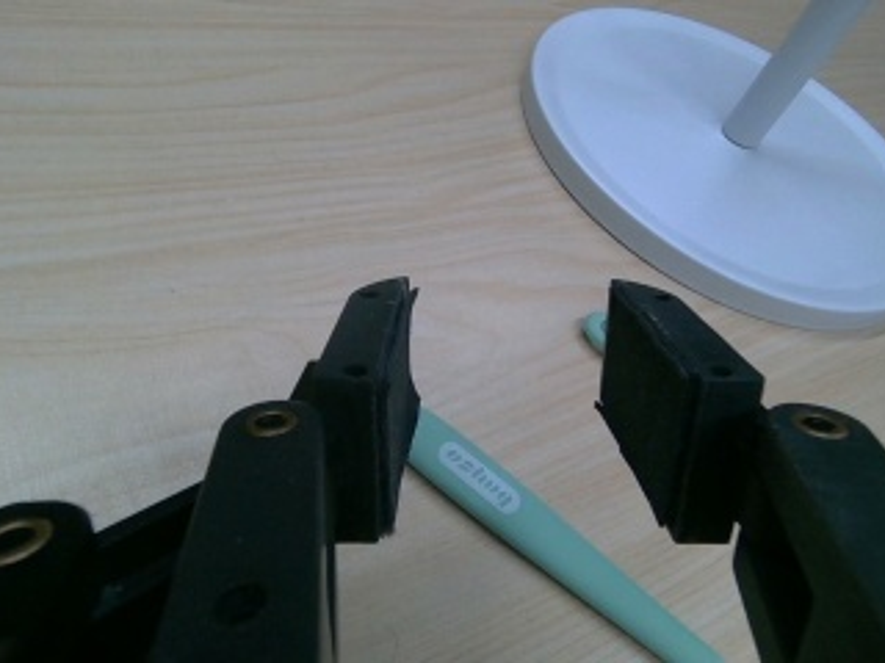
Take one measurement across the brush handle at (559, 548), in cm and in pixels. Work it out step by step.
Actual size ≈ 1.3 cm
Opposite edges: (542, 570), (574, 531)
Size in pixels = √((574 - 542)² + (570 - 531)²) = 50 px
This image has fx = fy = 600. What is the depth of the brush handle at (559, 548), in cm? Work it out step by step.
Distance from the camera = focal length · actual size / size in pixels = 600 · 1.3 / 50 = 15.6 cm
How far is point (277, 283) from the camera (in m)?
0.18
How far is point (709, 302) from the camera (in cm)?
22.7
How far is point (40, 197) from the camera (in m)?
0.17
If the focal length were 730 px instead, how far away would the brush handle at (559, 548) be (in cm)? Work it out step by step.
Distance from the camera = focal length · actual size / size in pixels = 730 · 1.3 / 50 = 19.0 cm
